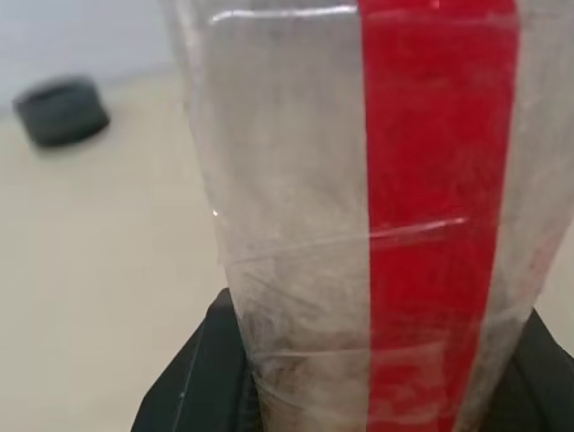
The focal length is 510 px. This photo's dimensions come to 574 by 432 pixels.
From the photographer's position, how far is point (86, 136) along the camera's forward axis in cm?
41.8

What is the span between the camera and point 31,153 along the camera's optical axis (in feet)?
1.387

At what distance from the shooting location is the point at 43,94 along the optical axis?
1.421 ft

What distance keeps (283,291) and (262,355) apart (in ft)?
0.040

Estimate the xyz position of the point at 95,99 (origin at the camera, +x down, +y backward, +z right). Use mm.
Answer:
(-92, -416, -151)

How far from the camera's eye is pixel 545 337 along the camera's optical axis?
6.4 centimetres

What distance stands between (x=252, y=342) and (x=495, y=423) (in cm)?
3.3

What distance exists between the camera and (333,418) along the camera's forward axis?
0.062 m

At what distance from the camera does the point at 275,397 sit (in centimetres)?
6.6

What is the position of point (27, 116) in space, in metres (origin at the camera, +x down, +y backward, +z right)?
(-0.078, -0.416, -0.205)

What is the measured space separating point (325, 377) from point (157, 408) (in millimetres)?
21

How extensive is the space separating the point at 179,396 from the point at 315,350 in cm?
1.7

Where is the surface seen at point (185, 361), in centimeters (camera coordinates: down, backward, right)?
(1.9, -6.4, -1.3)

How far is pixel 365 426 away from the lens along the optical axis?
6.2 centimetres

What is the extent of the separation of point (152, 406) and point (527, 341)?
4.8 cm

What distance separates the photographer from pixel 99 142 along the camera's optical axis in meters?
0.416

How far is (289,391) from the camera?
0.064 meters
